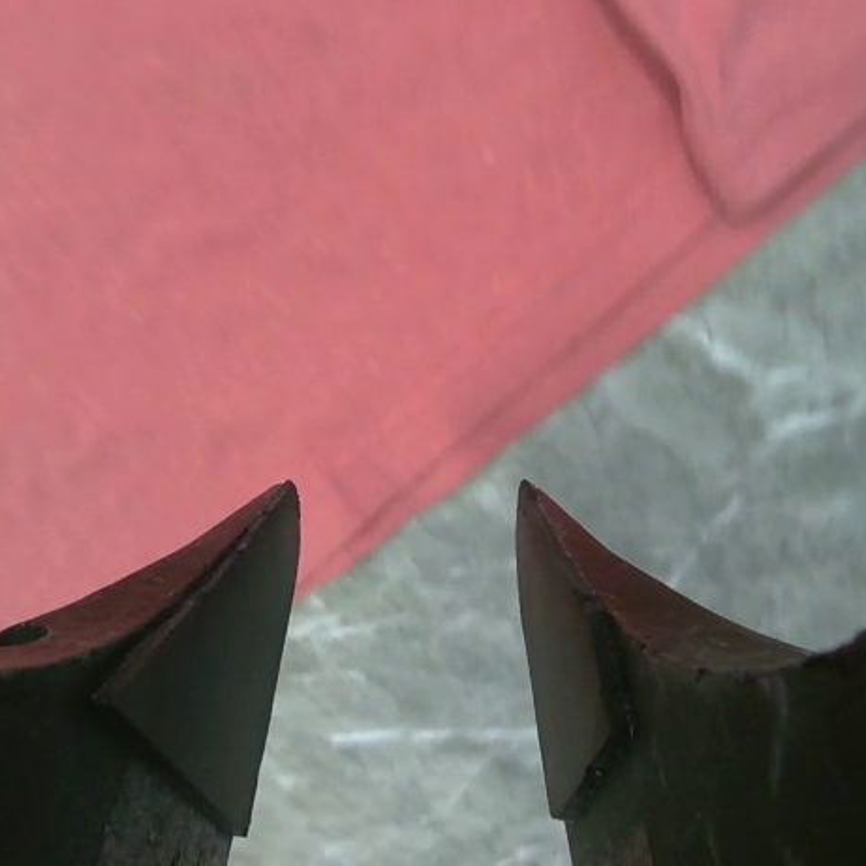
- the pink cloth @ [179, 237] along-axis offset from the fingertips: 85 mm.
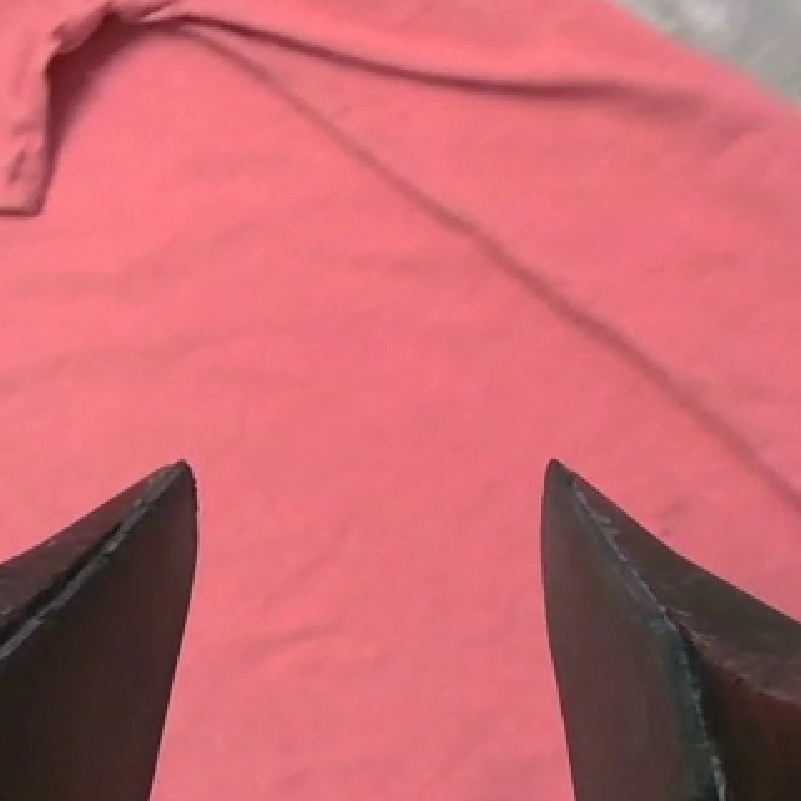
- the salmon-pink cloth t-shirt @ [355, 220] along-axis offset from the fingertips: 186 mm.
